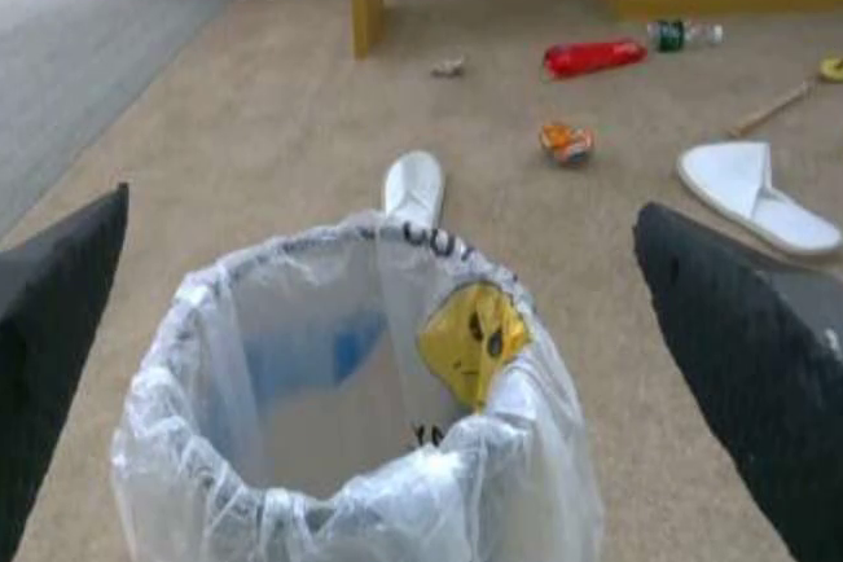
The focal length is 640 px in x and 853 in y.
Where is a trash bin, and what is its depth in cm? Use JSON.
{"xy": [351, 437], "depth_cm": 54.3}
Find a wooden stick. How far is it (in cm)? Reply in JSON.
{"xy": [800, 93], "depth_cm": 116.0}
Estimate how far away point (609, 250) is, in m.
0.89
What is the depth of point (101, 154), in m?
1.35
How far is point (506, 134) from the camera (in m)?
1.20
